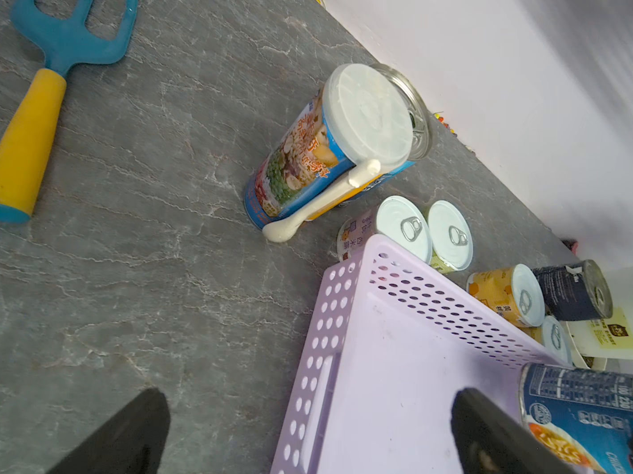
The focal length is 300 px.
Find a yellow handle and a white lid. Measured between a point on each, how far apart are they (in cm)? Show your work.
Yellow handle: pixel (6, 196), depth ~ 17.4 cm
White lid: pixel (364, 109), depth ~ 17.4 cm
Difference in the image plane ~ 21.4 cm
Depth difference = 17.4 - 17.4 = 0.0 cm
Total distance = sqrt(difference in the image plane**2 + depth difference**2) = sqrt(21.4**2 + 0.0**2) = 21.4 cm
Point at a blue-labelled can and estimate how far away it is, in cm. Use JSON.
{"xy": [584, 409], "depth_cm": 26.4}
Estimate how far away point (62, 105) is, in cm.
22.3
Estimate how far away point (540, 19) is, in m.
0.402
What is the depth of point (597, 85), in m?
0.442
